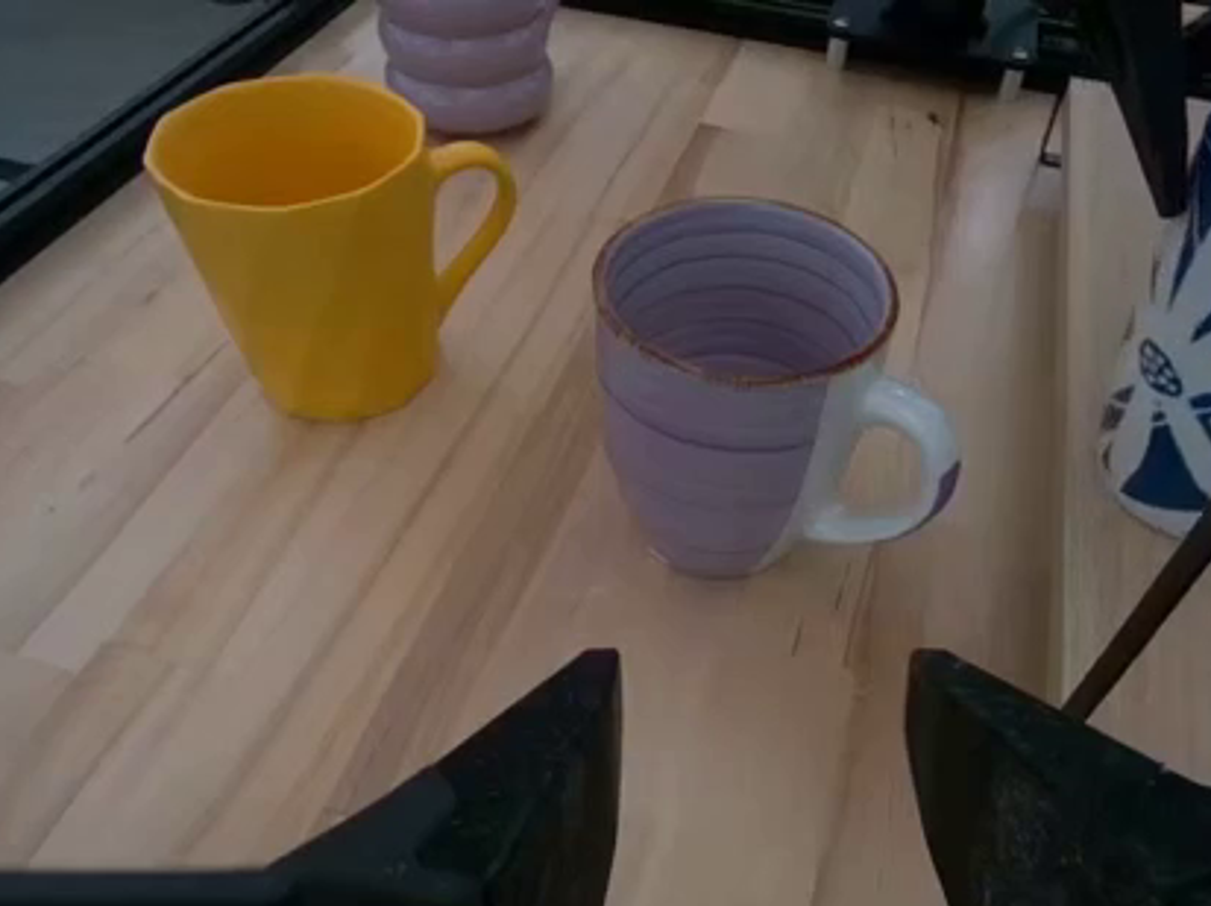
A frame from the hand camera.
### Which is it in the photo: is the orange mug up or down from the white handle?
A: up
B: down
A

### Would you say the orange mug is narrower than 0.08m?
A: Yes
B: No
B

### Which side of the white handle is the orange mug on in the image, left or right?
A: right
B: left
B

